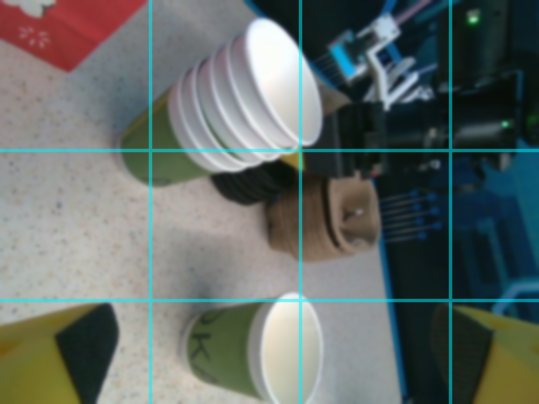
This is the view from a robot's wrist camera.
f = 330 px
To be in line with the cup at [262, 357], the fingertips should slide 8 mm left.
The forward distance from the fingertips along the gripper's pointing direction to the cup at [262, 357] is 88 mm.
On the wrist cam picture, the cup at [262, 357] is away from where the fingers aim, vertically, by 132 mm down.
